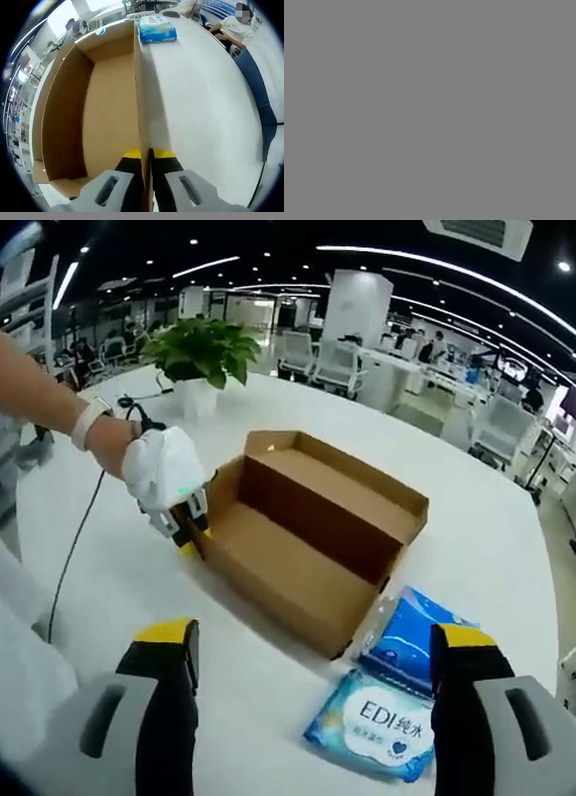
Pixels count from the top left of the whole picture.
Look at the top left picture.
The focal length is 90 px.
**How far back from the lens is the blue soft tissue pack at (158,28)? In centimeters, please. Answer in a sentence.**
The blue soft tissue pack at (158,28) sits 17.0 cm from the camera.

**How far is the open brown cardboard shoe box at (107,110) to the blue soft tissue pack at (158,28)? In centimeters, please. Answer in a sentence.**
In the real scene, the open brown cardboard shoe box at (107,110) and the blue soft tissue pack at (158,28) are separated by 22.6 cm, point to point.

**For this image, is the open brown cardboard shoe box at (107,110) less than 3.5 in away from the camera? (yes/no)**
no

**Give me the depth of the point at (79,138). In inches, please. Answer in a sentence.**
The z-distance from the camera to the point at (79,138) is 5.7 in.

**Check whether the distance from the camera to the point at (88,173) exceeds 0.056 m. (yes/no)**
yes

